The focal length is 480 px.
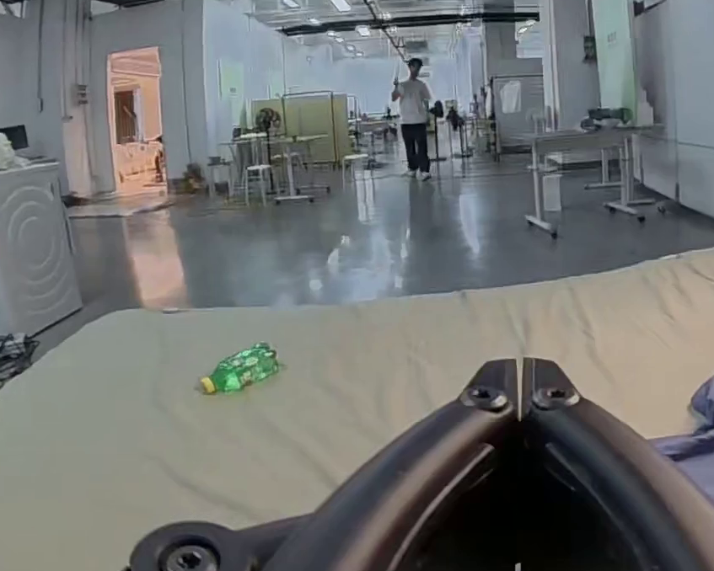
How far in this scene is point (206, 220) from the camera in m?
5.321

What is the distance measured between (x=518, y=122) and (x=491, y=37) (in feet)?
4.724

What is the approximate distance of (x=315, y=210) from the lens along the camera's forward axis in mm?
5202

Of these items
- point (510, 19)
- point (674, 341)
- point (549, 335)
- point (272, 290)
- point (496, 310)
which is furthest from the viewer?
point (510, 19)

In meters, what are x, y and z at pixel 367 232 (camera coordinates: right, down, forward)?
(0.085, -0.448, 4.167)

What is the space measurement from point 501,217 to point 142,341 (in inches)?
132.71

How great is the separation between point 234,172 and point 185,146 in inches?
51.24

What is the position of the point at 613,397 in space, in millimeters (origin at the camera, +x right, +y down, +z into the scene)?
(388, 198, 689)

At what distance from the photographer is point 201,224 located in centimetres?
520.6

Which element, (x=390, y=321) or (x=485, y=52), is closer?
(x=390, y=321)

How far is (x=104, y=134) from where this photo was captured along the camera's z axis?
703.2 centimetres

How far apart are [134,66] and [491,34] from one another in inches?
228.06

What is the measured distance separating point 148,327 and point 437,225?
3113mm

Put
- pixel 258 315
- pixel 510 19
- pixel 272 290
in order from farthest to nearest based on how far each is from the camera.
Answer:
pixel 510 19 → pixel 272 290 → pixel 258 315

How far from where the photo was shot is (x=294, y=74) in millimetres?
7176

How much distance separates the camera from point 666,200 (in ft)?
11.774

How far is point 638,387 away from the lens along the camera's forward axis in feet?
2.266

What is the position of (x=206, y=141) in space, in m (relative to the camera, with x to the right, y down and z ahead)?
(-2.311, -1.972, 6.869)

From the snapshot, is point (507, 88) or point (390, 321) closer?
point (390, 321)

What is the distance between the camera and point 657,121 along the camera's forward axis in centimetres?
347.0

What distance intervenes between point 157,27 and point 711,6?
7.437 metres

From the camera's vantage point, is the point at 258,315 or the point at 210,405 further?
the point at 258,315

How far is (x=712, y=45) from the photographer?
2261mm
